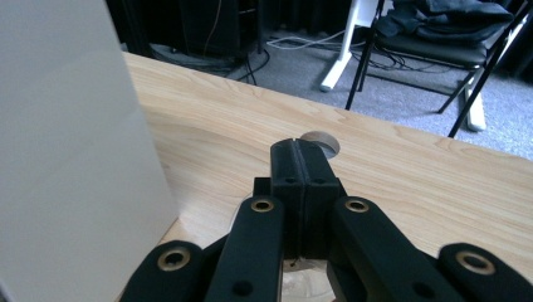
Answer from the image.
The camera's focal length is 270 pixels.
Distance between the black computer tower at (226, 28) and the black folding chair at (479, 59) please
1.13 m.
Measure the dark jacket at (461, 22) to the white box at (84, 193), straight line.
1.18 m.
